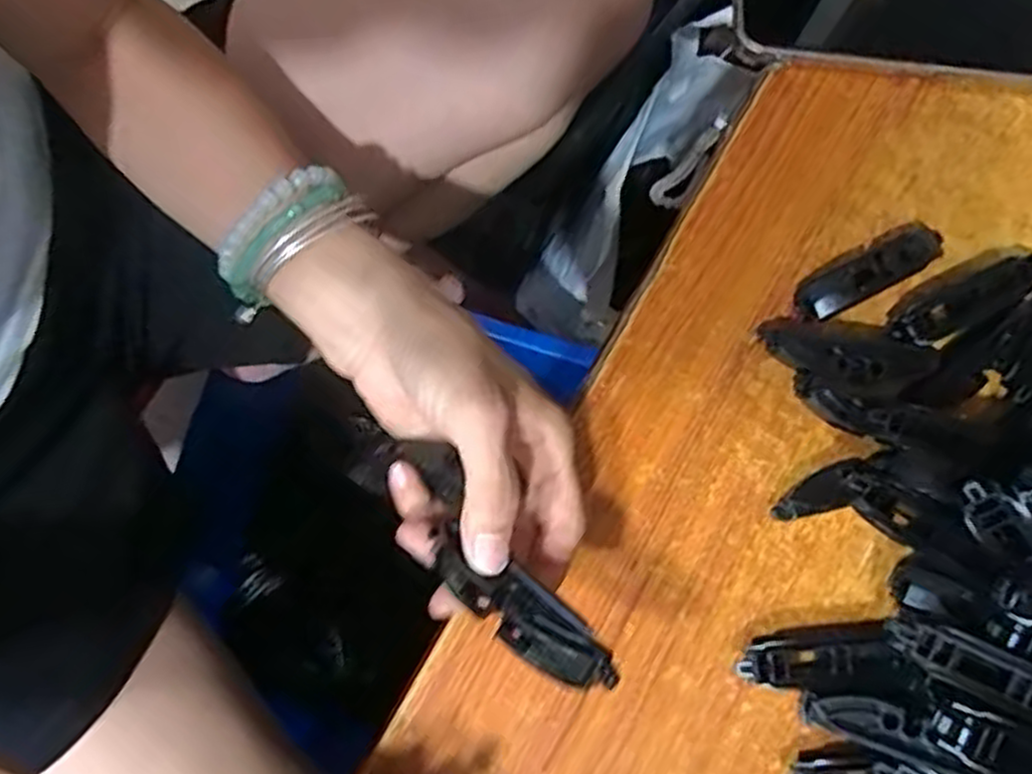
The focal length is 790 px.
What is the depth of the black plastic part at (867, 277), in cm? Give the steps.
Edges: (793, 309), (939, 233)
Actual span ≈ 7.6 cm
Span in the image = √((939 − 793)² + (309 − 233)²) = 165 px
Distance = focal length × actual span / span in the image = 790 × 7.6 / 165 = 36.4 cm
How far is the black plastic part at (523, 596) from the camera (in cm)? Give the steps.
Edges: (438, 533), (615, 686)
Actual span ≈ 7.8 cm
Span in the image = √((615 − 438)² + (686 − 533)²) = 234 px
Distance = focal length × actual span / span in the image = 790 × 7.8 / 234 = 26.3 cm
